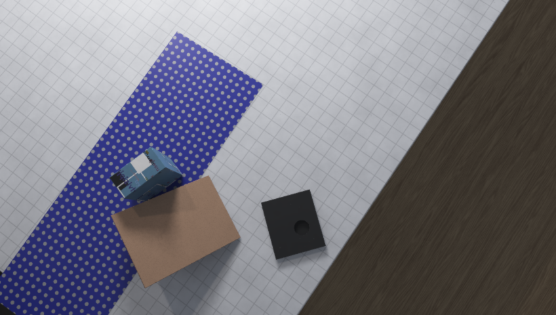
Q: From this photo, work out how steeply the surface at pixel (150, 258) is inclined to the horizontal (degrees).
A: 30 deg.
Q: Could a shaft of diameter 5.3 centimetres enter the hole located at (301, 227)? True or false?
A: False.
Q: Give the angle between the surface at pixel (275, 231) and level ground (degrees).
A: 0 deg.
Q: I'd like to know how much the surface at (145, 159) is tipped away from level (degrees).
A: 0 deg.
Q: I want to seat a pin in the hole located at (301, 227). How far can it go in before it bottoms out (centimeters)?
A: 0.8 centimetres.
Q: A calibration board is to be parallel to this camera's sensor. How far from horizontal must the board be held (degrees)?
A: 9 deg.
